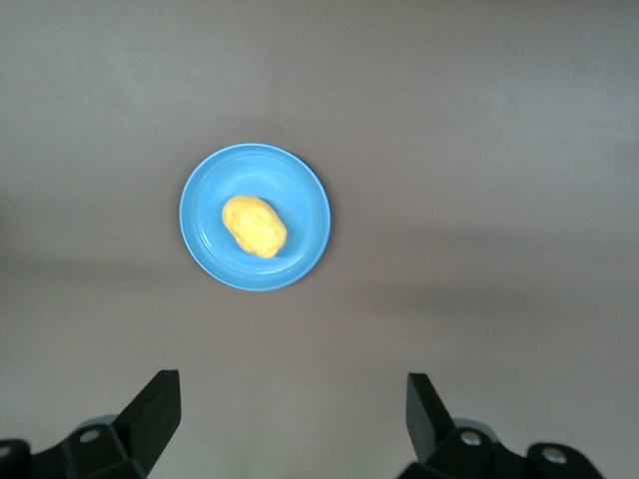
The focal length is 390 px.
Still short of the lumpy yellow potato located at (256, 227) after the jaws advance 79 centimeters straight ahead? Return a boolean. false
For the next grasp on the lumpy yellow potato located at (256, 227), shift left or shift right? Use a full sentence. The lumpy yellow potato located at (256, 227) is positioned to the gripper's left.
